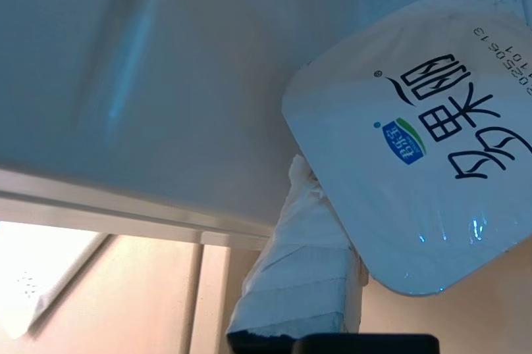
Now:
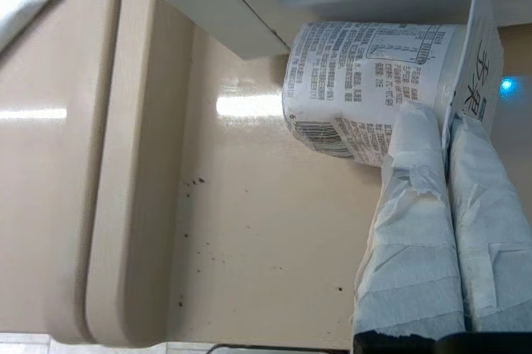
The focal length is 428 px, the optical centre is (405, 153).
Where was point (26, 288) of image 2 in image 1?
out of view
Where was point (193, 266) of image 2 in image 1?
out of view
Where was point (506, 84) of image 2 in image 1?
out of view
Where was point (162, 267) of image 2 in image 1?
out of view
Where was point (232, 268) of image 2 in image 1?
out of view
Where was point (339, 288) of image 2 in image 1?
out of view
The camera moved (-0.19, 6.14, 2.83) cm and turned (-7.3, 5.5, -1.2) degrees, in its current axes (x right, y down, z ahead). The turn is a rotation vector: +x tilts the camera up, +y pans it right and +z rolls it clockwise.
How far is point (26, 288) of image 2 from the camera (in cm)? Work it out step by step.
Match in image 1: out of view, so can't triangulate
Depth by eye ~ 18.9 cm
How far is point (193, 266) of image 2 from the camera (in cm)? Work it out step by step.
Match in image 1: out of view, so can't triangulate
Depth by eye ~ 18.3 cm
